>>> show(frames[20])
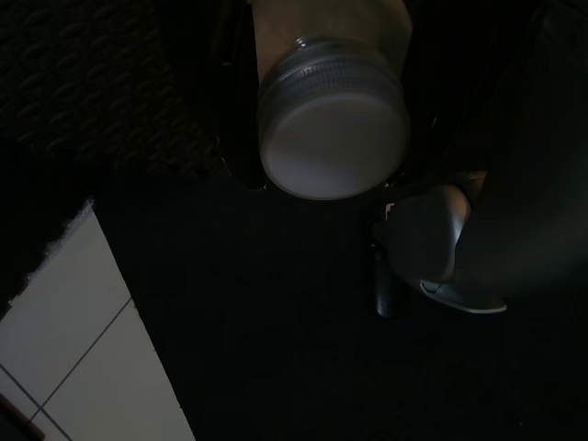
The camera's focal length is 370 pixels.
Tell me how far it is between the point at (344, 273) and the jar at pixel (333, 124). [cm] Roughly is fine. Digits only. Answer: 54
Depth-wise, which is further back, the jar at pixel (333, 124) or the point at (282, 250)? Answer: point at (282, 250)
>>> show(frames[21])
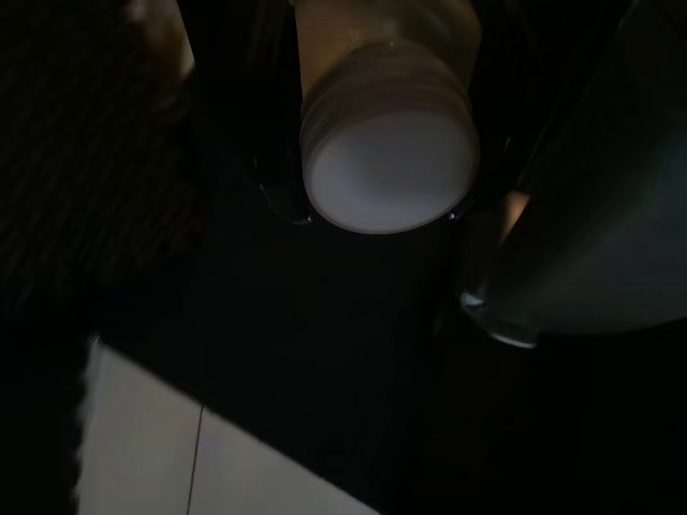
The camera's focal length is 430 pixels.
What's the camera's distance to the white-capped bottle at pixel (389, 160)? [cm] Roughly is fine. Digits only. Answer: 8
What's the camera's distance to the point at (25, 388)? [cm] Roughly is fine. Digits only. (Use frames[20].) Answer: 63
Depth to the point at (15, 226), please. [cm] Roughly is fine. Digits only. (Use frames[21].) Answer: 42
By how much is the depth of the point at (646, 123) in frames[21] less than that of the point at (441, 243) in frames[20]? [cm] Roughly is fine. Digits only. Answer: 14
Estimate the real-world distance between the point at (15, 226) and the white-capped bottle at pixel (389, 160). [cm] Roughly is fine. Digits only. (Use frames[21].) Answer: 48
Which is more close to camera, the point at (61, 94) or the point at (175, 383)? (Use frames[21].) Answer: point at (61, 94)
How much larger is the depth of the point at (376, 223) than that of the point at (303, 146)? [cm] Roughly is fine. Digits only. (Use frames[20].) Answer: 52
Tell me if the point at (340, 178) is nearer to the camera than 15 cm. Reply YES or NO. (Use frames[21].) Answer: YES
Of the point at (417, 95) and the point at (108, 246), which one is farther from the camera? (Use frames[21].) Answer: point at (108, 246)
